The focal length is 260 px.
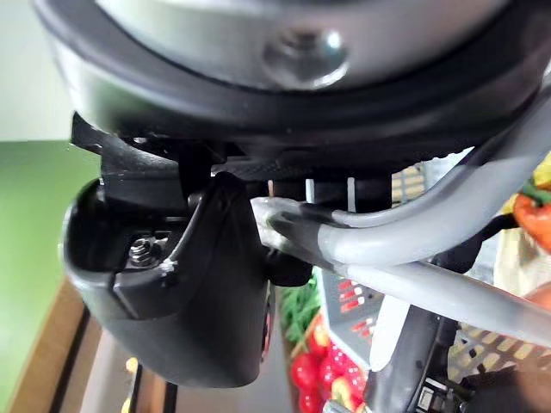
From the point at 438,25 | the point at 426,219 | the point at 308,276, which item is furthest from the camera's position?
the point at 308,276

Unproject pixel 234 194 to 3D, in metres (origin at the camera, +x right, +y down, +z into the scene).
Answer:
(-0.012, -0.004, 0.070)

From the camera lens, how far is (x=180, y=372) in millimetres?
71

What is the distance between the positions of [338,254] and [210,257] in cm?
3.3

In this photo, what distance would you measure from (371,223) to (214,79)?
50 mm

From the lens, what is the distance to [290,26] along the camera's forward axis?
4.0 centimetres

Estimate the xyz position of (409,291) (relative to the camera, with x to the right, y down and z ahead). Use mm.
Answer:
(34, 22, 69)

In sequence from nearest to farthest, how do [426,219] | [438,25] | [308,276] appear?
[438,25] < [426,219] < [308,276]

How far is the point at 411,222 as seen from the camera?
0.203 ft

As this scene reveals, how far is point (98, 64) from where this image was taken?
0.143 ft

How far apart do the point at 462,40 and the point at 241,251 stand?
0.065 meters

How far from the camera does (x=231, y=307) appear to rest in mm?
70

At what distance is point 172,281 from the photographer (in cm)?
5.4

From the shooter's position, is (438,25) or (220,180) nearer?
(438,25)

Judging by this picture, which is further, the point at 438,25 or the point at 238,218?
the point at 238,218

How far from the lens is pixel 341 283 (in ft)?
1.405

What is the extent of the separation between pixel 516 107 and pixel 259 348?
9.4 centimetres

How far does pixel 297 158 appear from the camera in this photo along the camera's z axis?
66 millimetres

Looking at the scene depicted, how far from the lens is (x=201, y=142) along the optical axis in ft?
0.202

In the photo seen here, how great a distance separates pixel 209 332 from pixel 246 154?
0.152 feet

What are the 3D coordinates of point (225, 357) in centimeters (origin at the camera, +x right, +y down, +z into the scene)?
(-1.5, 4.2, 7.3)
